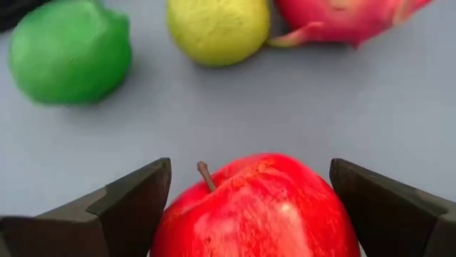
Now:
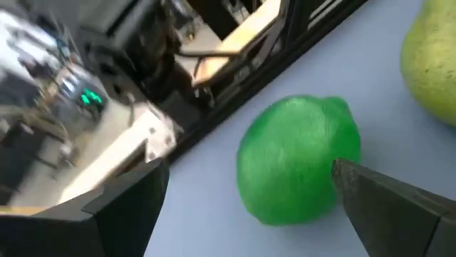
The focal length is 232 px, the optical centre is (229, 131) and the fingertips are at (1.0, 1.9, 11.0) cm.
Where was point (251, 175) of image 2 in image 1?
[21, 55]
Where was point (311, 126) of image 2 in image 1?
[90, 21]
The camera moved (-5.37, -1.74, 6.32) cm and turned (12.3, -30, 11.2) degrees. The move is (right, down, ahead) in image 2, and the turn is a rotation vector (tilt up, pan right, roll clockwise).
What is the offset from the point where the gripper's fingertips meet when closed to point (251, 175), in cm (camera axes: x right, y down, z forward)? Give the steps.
In image 1: (21, 55)
Lens distortion: small
Corrected for the turn = (21, 55) rotated by (-12.3, 30, -11.2) degrees = (179, 140)
Shift in x = 179 - 251 = -72 px
Pixels from centre = 179 - 229 = -50 px
Depth = (focal length * move right - pixels from centre * move ahead) / shift = (232 * (-5.37) - (-50) * 6.32) / (-72) = (-1245.84 - (-316)) / (-72) = -929.84 / (-72) = 12.9 cm
Right of the camera = (x - centre x) * depth / focal length = (251 - 229) * 12.9 / 232 = 1.2 cm
Down from the camera = (y - centre y) * depth / focal length = (175 - 131) * 12.9 / 232 = 2.4 cm
From the fingertips = (right, down, depth) - fingertips = (1.2, 2.4, 12.9) - (1.0, 1.9, 11.0) = (0.2, 0.5, 1.9) cm
Between the fingers? no
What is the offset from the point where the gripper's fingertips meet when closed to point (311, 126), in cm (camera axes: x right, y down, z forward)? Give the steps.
In image 1: (90, 21)
Lens distortion: small
Corrected for the turn = (90, 21) rotated by (-12.3, 30, -11.2) degrees = (218, 101)
Shift in x = 218 - 311 = -93 px
Pixels from centre = 218 - 229 = -11 px
Depth = (focal length * move right - pixels from centre * move ahead) / shift = (232 * (-5.37) - (-11) * 6.32) / (-93) = (-1245.84 - (-69.52)) / (-93) = -1176.32 / (-93) = 12.6 cm
Right of the camera = (x - centre x) * depth / focal length = (311 - 229) * 12.6 / 232 = 4.5 cm
Down from the camera = (y - centre y) * depth / focal length = (126 - 131) * 12.6 / 232 = -0.3 cm
From the fingertips = (right, down, depth) - fingertips = (4.5, -0.3, 12.6) - (1.0, 1.9, 11.0) = (3.5, -2.2, 1.6) cm
Between the fingers? no
